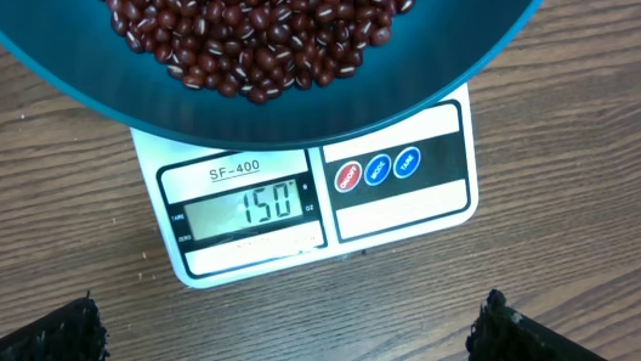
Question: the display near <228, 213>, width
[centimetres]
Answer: about 1.7 centimetres

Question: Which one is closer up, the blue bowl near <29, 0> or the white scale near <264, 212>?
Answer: the blue bowl

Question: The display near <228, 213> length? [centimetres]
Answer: about 5.2 centimetres

